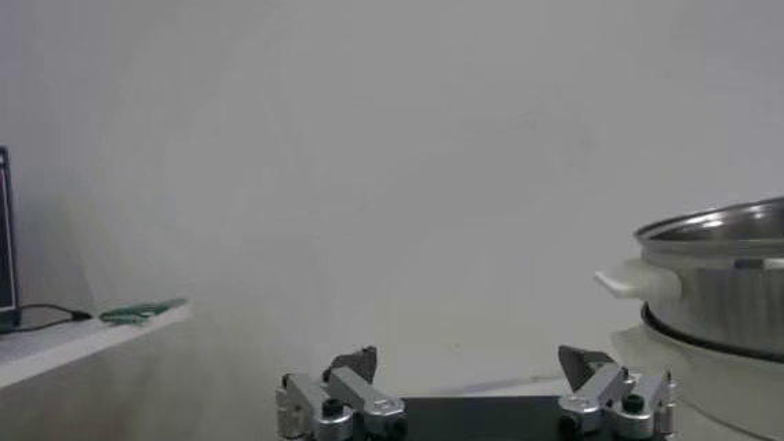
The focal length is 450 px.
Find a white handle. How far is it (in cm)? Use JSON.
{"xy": [635, 280], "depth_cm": 33.6}
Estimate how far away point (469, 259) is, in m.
0.662
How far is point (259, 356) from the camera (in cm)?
69.1
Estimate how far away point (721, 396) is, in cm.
30.5
